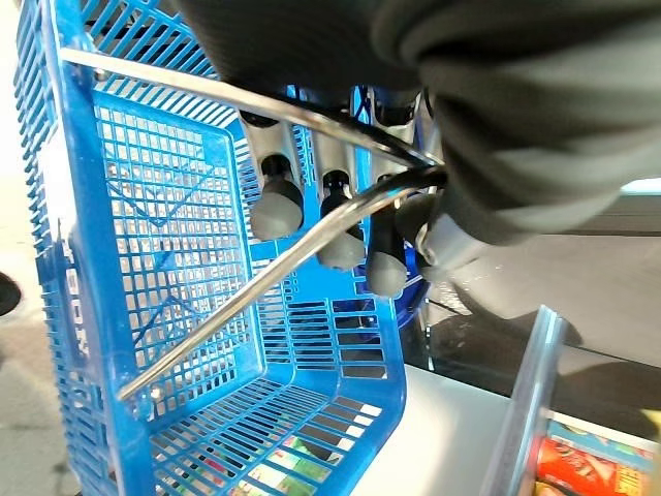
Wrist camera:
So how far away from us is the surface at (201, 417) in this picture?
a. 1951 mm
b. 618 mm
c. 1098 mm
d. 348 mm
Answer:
d. 348 mm
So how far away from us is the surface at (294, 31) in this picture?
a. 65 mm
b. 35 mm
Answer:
a. 65 mm
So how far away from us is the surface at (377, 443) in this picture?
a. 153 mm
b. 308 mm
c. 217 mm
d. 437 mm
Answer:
b. 308 mm
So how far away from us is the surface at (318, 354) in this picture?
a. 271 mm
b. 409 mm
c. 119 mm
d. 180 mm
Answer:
b. 409 mm
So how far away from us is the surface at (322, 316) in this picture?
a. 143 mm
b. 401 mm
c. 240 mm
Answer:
b. 401 mm
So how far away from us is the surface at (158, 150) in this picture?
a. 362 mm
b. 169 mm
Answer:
a. 362 mm
